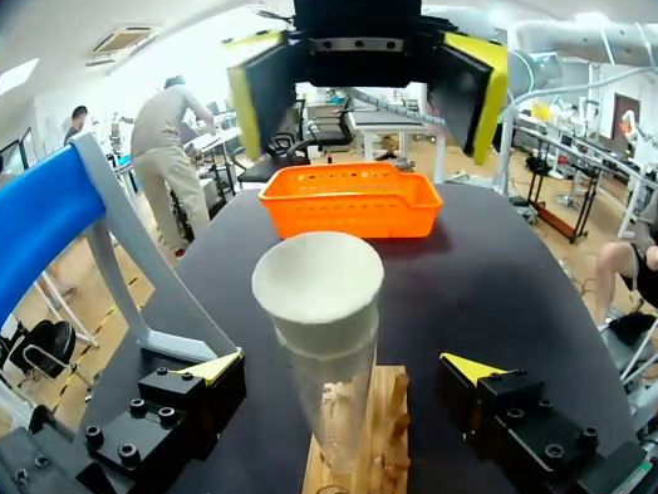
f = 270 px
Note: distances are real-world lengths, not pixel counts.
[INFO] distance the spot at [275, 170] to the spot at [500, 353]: 179 cm
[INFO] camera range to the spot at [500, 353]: 24 cm
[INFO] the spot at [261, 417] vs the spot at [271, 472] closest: the spot at [271, 472]
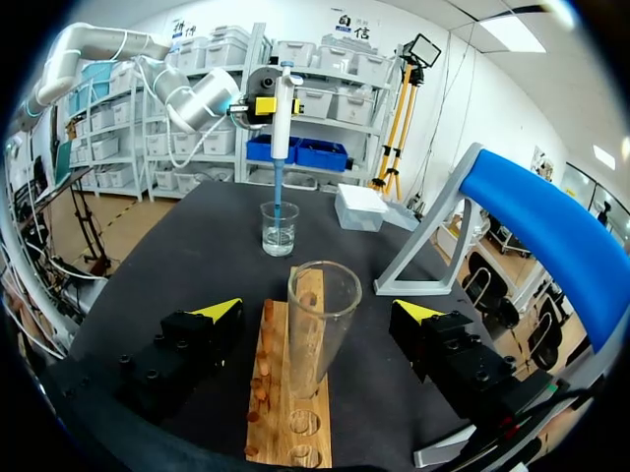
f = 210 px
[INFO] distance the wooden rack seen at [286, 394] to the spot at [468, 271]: 219 cm
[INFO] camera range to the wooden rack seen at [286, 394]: 11 cm
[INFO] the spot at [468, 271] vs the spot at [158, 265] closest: the spot at [158, 265]
